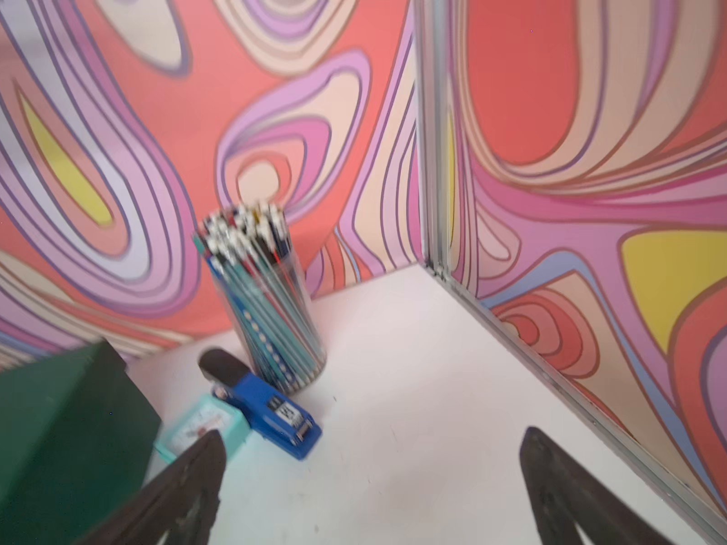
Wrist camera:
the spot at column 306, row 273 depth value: 0.51 m
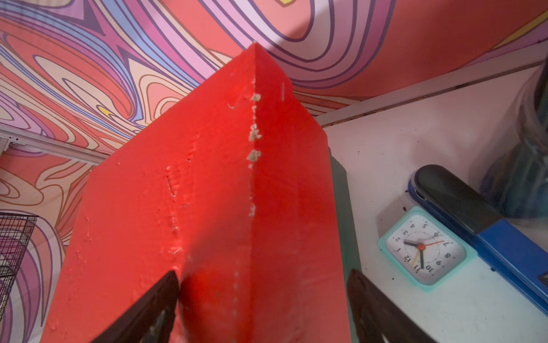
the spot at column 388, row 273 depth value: 0.23 m
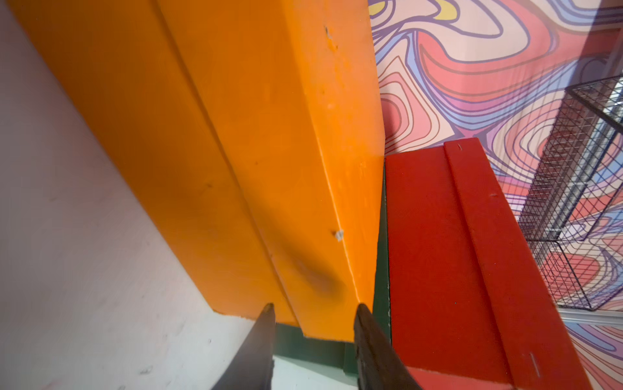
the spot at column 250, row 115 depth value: 0.07 m
